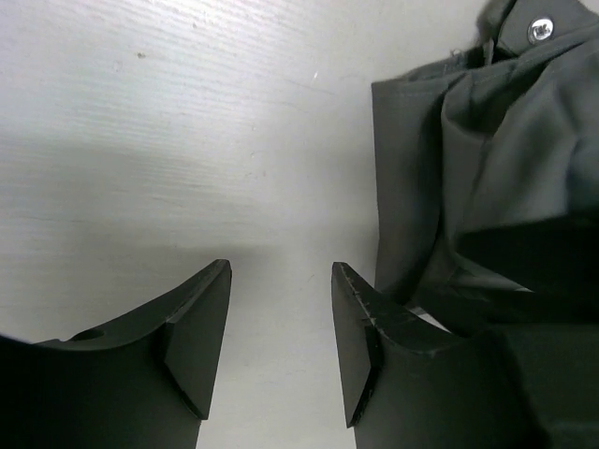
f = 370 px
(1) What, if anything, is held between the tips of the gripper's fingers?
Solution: Nothing; the fingers are open.
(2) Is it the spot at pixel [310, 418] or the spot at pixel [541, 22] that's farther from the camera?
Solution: spot at pixel [310, 418]
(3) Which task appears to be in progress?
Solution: Possibly handling or folding a dark fabric item.
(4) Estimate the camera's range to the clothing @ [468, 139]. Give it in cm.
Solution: 20.4
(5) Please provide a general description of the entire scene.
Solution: Two black gripper fingers extend from the bottom of the view over a pale, smooth surface. On the right lies a crumpled dark grey fabric item with a shiny round metal fastener near the top. Soft shadows fall across the otherwise bare surface on the left.
